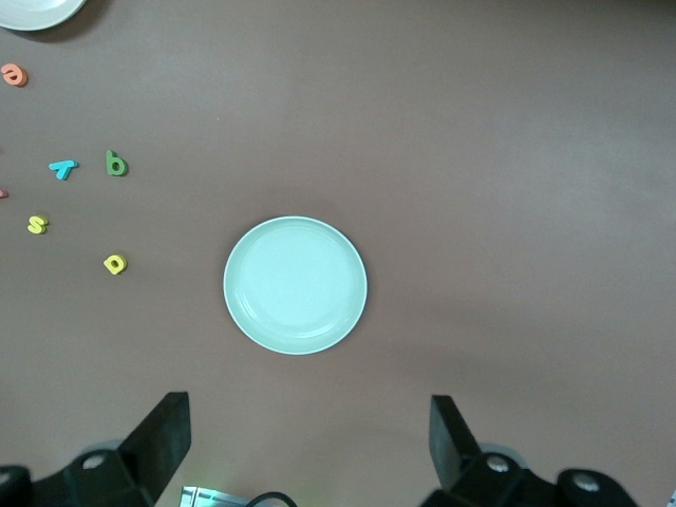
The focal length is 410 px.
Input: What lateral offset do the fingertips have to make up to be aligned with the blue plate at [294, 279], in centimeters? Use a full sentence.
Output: The side-to-side move that centers the gripper on the blue plate at [294, 279] is 5.1 centimeters to the left.
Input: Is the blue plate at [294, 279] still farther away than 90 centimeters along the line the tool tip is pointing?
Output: nope
